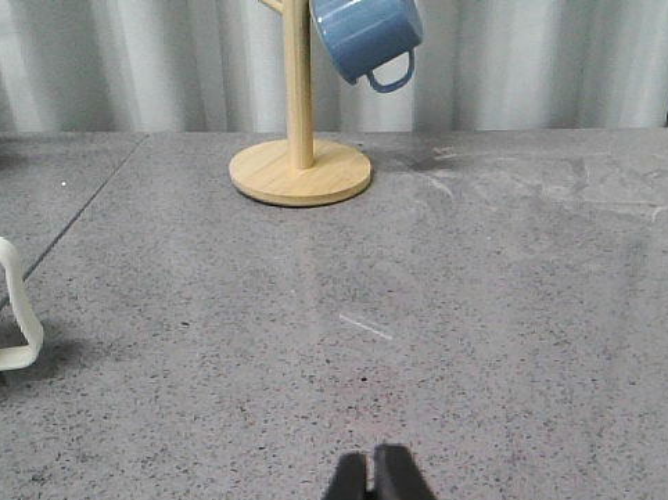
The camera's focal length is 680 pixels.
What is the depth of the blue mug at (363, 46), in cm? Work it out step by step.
True size ≈ 7.1 cm
Edge pixels: (324, 46), (415, 46)
Apparent size = 415 - 324 = 91 px
Distance from the camera = focal length · true size / apparent size = 680 · 7.1 / 91 = 53.1 cm
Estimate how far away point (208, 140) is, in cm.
70.1
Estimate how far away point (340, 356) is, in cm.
39.6
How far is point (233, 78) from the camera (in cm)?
72.7
